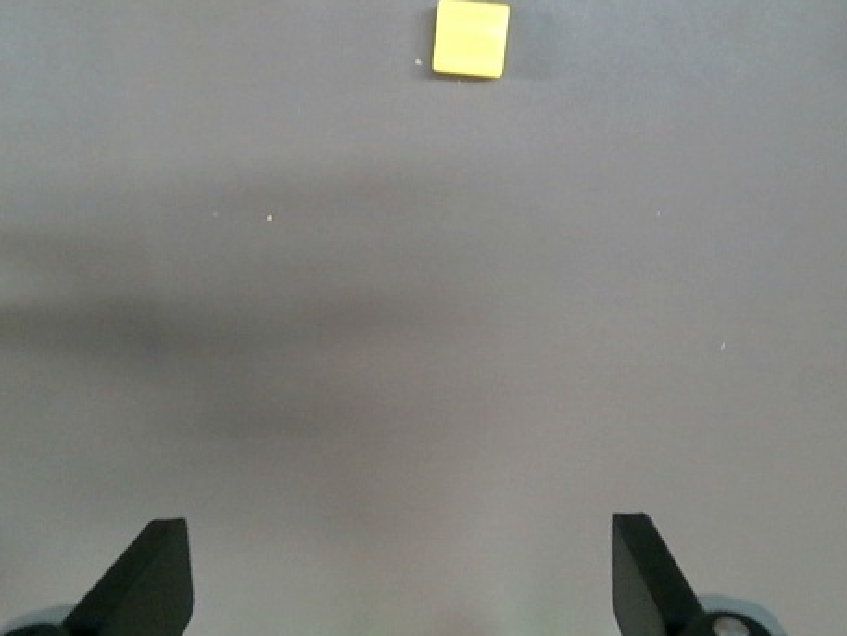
Relative to the gripper, how far over to the left or right is the block, in cm?

right: 2.7 cm

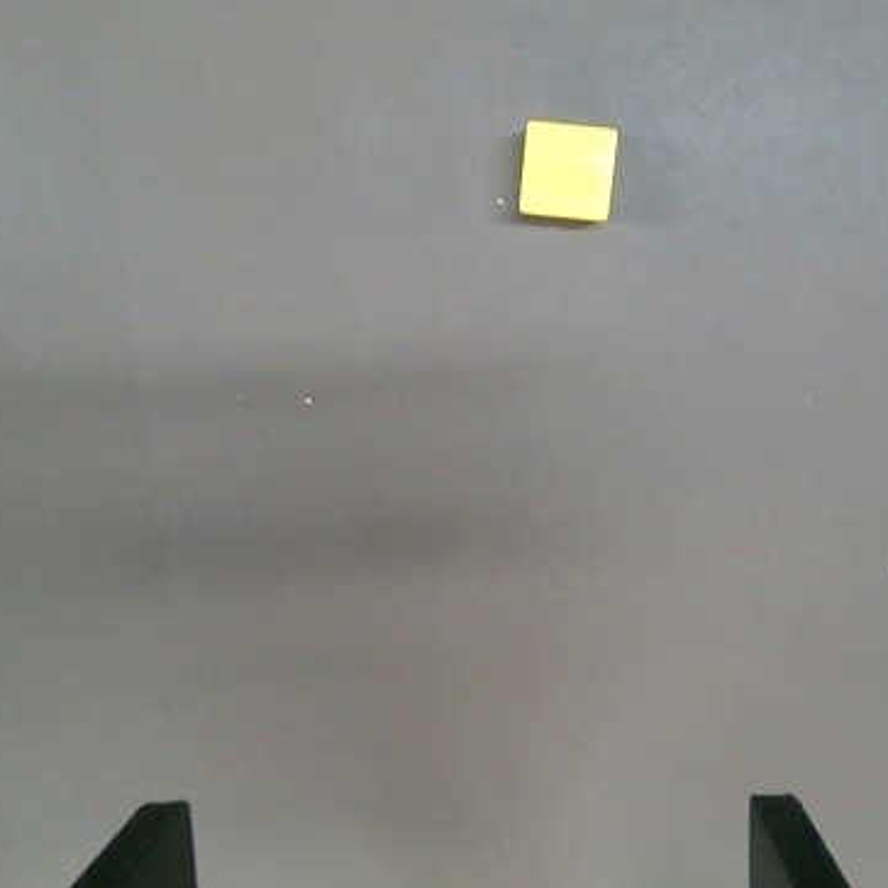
Relative to the gripper, how far over to the left or right is the yellow block, in cm?

right: 3.4 cm

